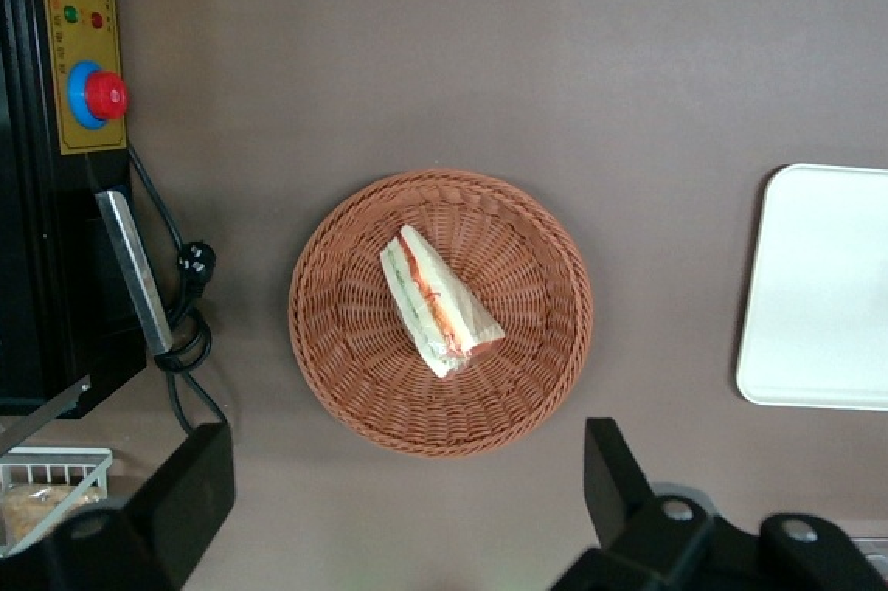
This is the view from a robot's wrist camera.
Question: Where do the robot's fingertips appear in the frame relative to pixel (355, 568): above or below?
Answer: above

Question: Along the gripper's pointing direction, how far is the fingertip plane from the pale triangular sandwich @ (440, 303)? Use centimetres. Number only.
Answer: 36.4

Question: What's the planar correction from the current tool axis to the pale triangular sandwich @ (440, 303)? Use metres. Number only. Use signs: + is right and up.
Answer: -0.028, -0.076

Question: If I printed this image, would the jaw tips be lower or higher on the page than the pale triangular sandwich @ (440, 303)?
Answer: lower

